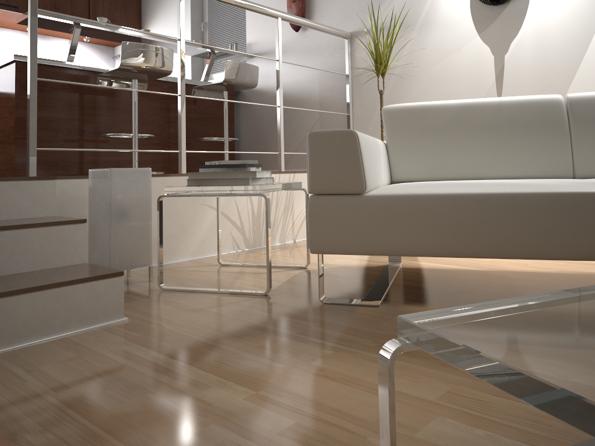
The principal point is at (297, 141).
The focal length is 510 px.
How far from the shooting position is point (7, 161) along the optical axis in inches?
131

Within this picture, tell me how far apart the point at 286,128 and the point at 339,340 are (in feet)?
9.95

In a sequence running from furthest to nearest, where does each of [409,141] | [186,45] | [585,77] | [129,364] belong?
1. [186,45]
2. [585,77]
3. [409,141]
4. [129,364]

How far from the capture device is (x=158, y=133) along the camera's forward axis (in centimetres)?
404

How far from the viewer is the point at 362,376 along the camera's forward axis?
1.10 meters

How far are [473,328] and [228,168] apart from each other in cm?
149

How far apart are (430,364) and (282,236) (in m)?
2.07

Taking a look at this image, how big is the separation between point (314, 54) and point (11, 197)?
273 cm

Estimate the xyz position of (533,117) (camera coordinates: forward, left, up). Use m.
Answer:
(2.02, -0.94, 0.10)

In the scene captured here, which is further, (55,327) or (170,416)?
(55,327)

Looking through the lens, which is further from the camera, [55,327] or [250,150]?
[250,150]

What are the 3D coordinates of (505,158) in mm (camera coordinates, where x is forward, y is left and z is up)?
(2006, -819, -68)

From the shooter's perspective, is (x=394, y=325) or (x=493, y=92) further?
(x=493, y=92)

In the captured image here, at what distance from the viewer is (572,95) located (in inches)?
79.8

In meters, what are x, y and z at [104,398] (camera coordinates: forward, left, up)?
(1.03, 0.39, -0.52)

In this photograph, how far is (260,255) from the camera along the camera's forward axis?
276 cm

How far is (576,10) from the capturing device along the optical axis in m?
2.83

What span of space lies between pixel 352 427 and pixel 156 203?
1.84m

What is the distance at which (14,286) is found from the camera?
4.60 feet

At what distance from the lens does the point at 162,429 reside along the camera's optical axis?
2.94 ft

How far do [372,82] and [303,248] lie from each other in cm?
140

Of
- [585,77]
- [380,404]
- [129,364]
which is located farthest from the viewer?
[585,77]

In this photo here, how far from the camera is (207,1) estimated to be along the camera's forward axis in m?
5.30
